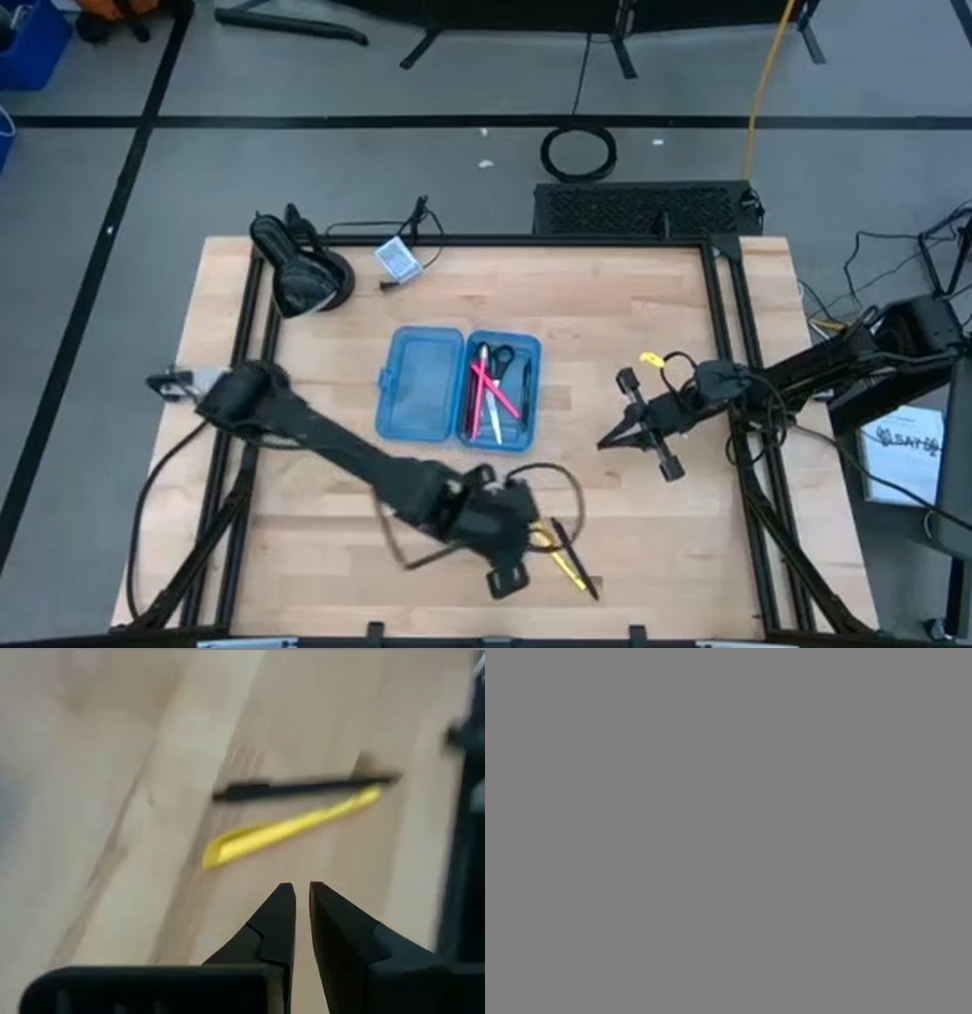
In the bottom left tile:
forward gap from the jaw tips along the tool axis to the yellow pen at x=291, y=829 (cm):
10.9
